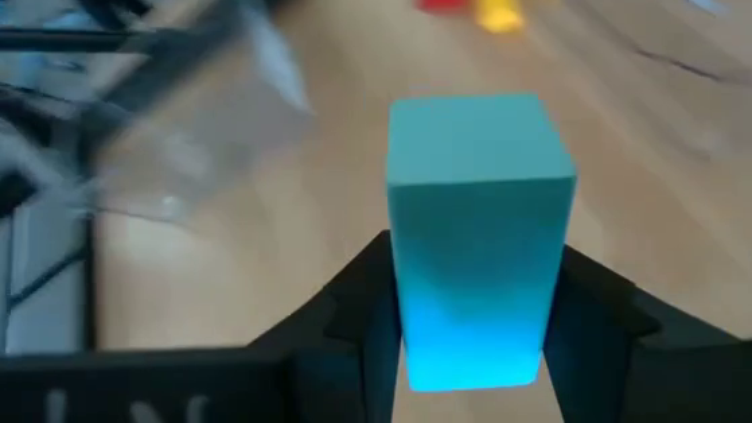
### I need the width of the teal block at column 479, row 166. Report lengths in mm. No need to be exact. Leave out the unit.
30

### So how far is the yellow block at column 498, row 4 from the teal block at column 479, row 166? Report lengths in mm. No need to be exact. Leave out the unit.
356

### What's the biggest dimension of the teal block at column 479, row 166? Report lengths in mm. No need to be exact. Leave out the unit.
66

### How far does the yellow block at column 498, row 4 lie from the point of view of this shot? Report lengths in mm. No need to be exact. Leave out the unit.
388

### Range to the teal block at column 479, row 166? Report lengths in mm. No need to be exact. Leave out the unit.
71

